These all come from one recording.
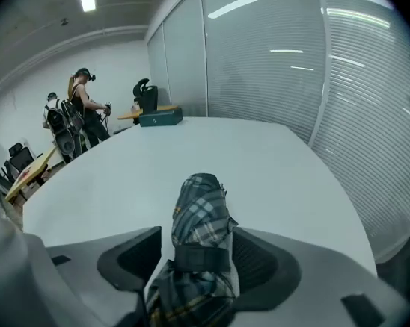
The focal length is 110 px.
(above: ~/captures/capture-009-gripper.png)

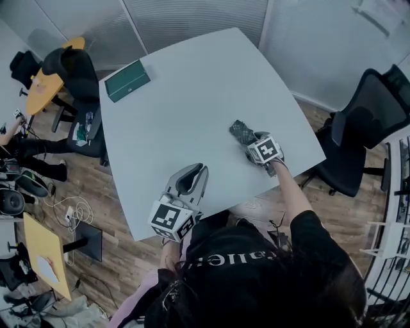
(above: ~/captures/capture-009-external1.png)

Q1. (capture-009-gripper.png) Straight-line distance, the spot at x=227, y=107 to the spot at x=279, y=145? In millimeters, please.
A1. 765 millimetres.

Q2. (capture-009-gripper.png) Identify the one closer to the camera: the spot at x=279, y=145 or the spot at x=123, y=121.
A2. The spot at x=279, y=145.

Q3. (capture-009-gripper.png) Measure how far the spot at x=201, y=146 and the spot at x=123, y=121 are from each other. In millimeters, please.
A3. 2629 millimetres.

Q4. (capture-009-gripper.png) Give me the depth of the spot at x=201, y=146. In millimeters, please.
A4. 365 millimetres.

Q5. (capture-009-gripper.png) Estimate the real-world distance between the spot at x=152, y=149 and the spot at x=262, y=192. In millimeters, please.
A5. 342 millimetres.

